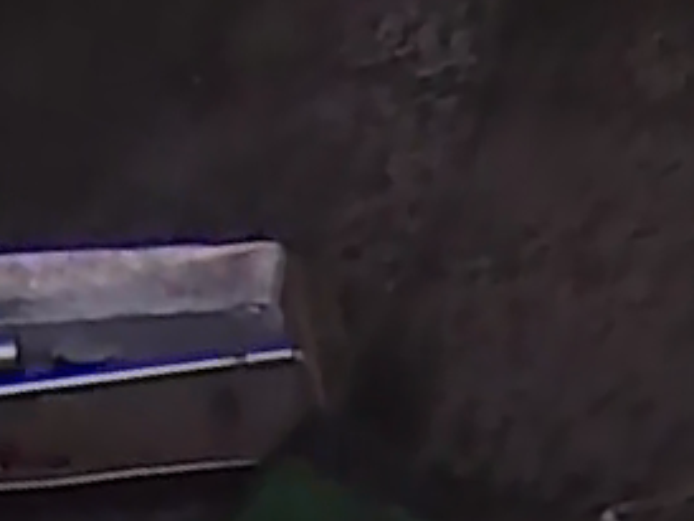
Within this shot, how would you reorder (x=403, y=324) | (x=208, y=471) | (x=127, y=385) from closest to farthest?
(x=208, y=471), (x=127, y=385), (x=403, y=324)

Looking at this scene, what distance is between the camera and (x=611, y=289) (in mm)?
1058

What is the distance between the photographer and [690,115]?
4.067ft

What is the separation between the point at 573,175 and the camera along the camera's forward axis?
1.185 meters

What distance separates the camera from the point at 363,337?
1006 mm

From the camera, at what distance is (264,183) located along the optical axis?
1.412 metres

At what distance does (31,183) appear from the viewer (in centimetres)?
161.0

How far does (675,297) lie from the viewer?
1.041 metres

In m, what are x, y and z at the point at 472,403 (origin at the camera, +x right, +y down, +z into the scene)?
(0.080, 0.092, 0.927)

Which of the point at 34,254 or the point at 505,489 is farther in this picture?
the point at 34,254

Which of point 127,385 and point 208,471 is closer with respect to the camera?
point 208,471

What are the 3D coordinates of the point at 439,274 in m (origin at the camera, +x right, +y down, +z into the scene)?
(0.065, 0.010, 1.015)

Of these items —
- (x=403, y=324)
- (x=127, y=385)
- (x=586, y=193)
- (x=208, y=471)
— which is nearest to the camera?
(x=208, y=471)

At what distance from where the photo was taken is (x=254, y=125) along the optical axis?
4.510 ft

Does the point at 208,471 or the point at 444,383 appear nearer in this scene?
the point at 208,471

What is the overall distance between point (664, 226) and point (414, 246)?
0.685 feet

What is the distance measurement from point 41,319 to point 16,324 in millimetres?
18

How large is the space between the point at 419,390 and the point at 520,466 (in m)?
0.099

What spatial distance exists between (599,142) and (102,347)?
18.72 inches

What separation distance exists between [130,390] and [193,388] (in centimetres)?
3.9

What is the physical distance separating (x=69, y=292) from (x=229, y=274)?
0.109 meters

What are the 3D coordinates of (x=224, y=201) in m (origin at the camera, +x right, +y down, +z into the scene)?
(-0.121, -0.059, 1.444)

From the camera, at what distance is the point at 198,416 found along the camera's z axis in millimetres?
891
